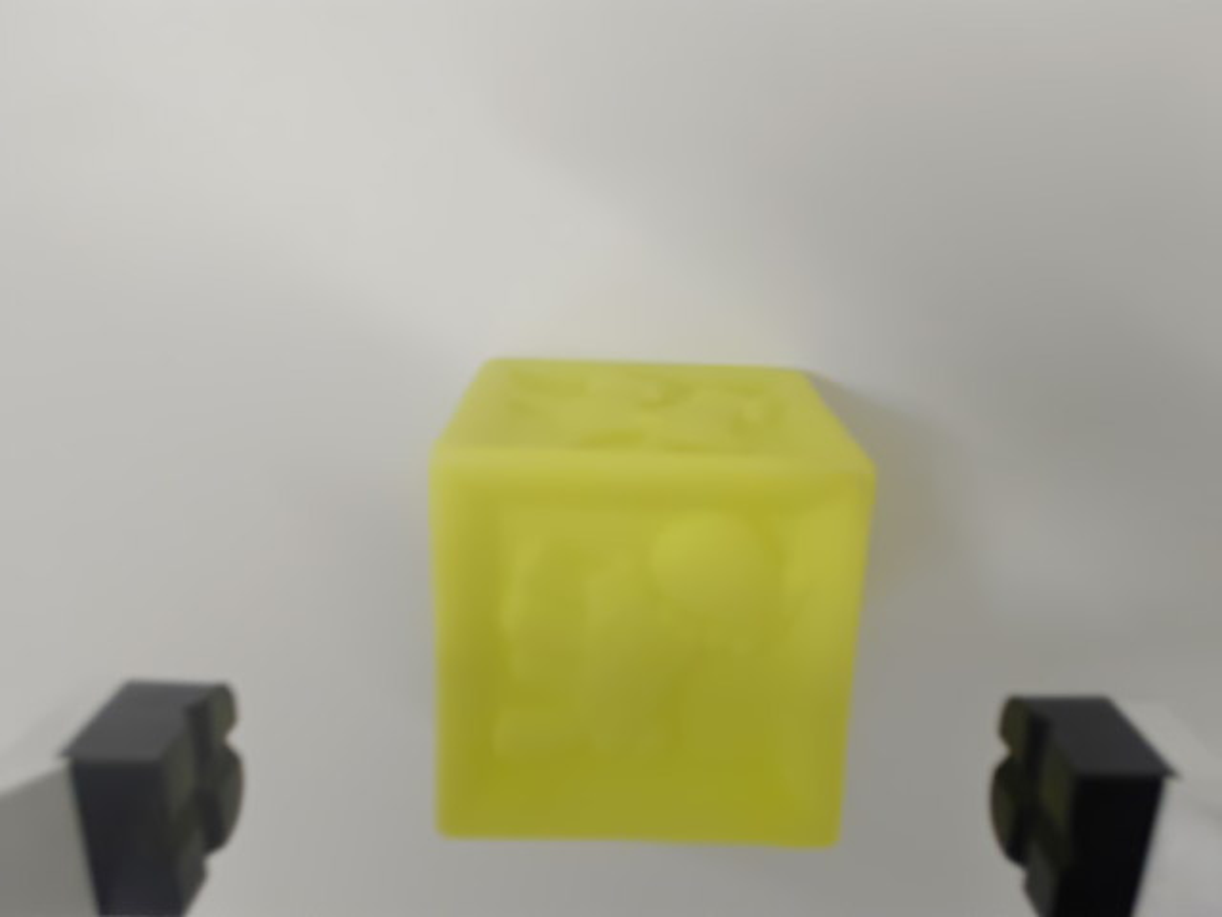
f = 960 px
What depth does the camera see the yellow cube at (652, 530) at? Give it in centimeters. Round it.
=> Its depth is about 12 cm.
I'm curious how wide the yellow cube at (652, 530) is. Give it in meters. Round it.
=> The yellow cube at (652, 530): about 0.05 m.
